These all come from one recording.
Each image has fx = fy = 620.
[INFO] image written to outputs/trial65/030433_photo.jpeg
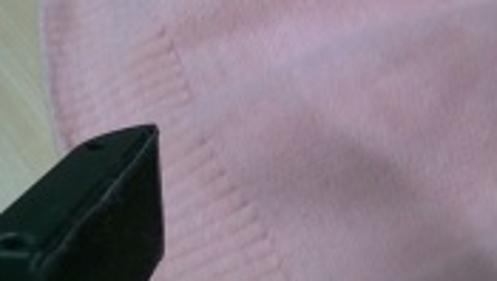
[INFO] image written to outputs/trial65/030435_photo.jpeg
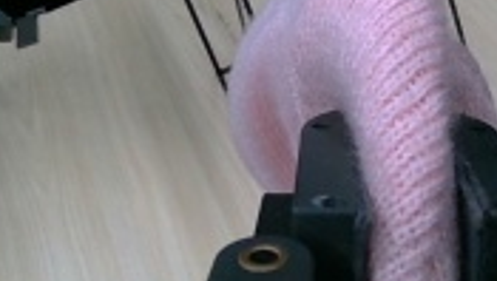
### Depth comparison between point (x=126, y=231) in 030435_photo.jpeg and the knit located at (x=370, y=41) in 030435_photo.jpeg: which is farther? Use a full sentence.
Of the two, point (x=126, y=231) in 030435_photo.jpeg and the knit located at (x=370, y=41) in 030435_photo.jpeg, the farther is point (x=126, y=231) in 030435_photo.jpeg.

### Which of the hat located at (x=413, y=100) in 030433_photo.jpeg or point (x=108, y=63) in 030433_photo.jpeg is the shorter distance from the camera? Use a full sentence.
Of the hat located at (x=413, y=100) in 030433_photo.jpeg and point (x=108, y=63) in 030433_photo.jpeg, nearest the camera position is the hat located at (x=413, y=100) in 030433_photo.jpeg.

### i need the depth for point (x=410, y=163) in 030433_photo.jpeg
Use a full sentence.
In camera coordinates, point (x=410, y=163) in 030433_photo.jpeg has a depth of 15.9 centimeters.

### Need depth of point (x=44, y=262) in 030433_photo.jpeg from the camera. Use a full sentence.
Point (x=44, y=262) in 030433_photo.jpeg lies at roughly 6.7 centimeters from the camera.

